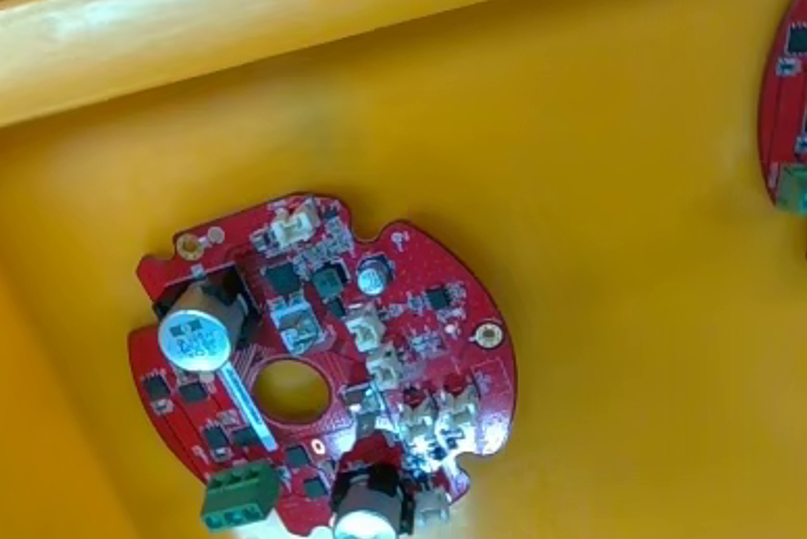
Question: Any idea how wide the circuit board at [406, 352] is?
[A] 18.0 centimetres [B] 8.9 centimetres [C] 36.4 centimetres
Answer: B

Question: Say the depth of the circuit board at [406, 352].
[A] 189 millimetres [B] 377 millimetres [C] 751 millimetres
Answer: A

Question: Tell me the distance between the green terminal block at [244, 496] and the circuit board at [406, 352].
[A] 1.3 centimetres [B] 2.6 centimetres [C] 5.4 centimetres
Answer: C

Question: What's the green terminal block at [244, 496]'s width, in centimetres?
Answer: 1.9 centimetres

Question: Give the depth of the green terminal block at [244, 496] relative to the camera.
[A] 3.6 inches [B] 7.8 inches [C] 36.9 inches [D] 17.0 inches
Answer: B

